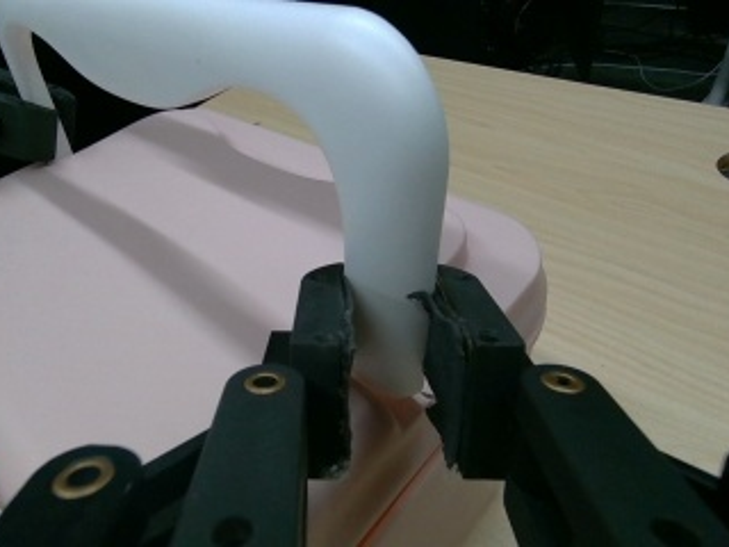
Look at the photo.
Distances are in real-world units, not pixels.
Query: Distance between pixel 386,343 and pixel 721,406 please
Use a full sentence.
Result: Between pixel 386,343 and pixel 721,406, the distance is 0.250 m.
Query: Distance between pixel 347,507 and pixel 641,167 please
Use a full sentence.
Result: Between pixel 347,507 and pixel 641,167, the distance is 0.406 m.
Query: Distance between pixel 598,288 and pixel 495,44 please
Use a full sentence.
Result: Between pixel 598,288 and pixel 495,44, the distance is 1.788 m.
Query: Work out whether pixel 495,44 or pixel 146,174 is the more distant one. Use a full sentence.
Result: Ranking pixel 495,44 and pixel 146,174 by depth, the farther comes out as pixel 495,44.
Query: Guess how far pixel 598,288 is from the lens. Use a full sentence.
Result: In this image, the depth of pixel 598,288 is roughly 0.324 m.
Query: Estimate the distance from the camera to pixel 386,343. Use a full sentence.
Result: The distance from the camera to pixel 386,343 comes out to 0.094 m.
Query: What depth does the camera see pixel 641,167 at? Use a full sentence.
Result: From the look of it, pixel 641,167 is 0.404 m from the camera.
